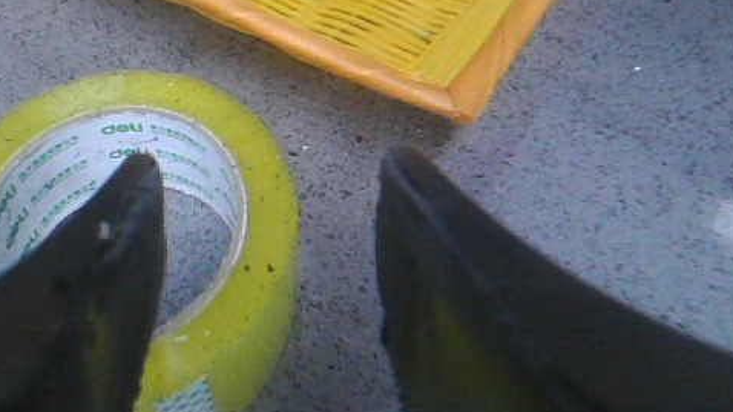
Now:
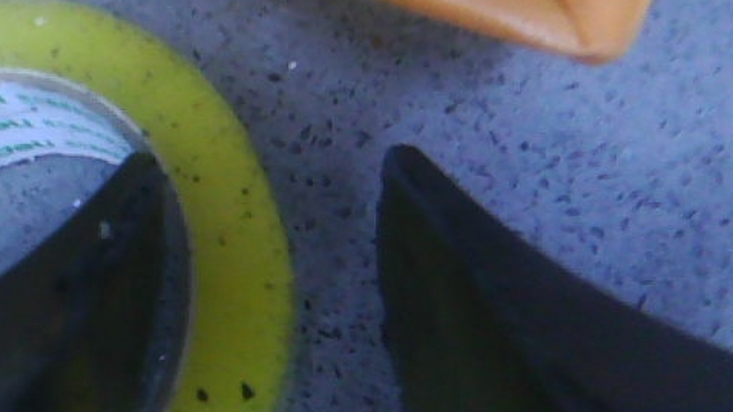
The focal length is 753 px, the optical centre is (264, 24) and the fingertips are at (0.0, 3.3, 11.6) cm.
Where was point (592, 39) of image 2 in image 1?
[459, 105]
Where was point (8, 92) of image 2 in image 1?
[147, 122]
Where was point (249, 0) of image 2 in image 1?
[280, 107]
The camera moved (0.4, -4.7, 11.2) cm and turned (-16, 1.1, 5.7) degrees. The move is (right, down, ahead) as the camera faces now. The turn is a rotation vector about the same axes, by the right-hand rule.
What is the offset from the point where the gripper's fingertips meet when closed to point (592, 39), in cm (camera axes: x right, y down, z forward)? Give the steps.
Match in image 1: (459, 105)
Lens distortion: small
Corrected for the turn = (459, 105) rotated by (16, -1.1, -5.7) degrees = (443, -126)
Disparity in y = -126 - 39 = -165 px
Pixels from centre = -126 - 24 = -150 px
Depth = (focal length * move down - pixels from centre * move ahead) / disparity = (753 * (-4.7) - (-150) * 11.2) / (-165) = (-3539.1 - (-1680)) / (-165) = -1859.1 / (-165) = 11.3 cm
Right of the camera = (x - centre x) * depth / focal length = (592 - 264) * 11.3 / 753 = 4.9 cm
Down from the camera = (y - centre y) * depth / focal length = (39 - 24) * 11.3 / 753 = 0.2 cm
Offset = (right, down, depth) - fingertips = (4.9, 0.2, 11.3) - (0.0, 3.3, 11.6) = (4.9, -3.1, -0.3) cm
If I closed now, would that point be between the fingertips? no
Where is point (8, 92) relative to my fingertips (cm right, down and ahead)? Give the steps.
Match in image 1: (147, 122)
Lens distortion: small
Corrected for the turn = (147, 122) rotated by (16, -1.1, -5.7) degrees = (132, -77)
Disparity in y = -77 - 92 = -169 px
Pixels from centre = -77 - 24 = -101 px
Depth = (focal length * move down - pixels from centre * move ahead) / disparity = (753 * (-4.7) - (-101) * 11.2) / (-169) = (-3539.1 - (-1131.2)) / (-169) = -2407.9 / (-169) = 14.2 cm
Right of the camera = (x - centre x) * depth / focal length = (8 - 264) * 14.2 / 753 = -4.8 cm
Down from the camera = (y - centre y) * depth / focal length = (92 - 24) * 14.2 / 753 = 1.3 cm
Offset = (right, down, depth) - fingertips = (-4.8, 1.3, 14.2) - (0.0, 3.3, 11.6) = (-4.8, -2.0, 2.6) cm
If I closed now, would that point be between the fingertips? no
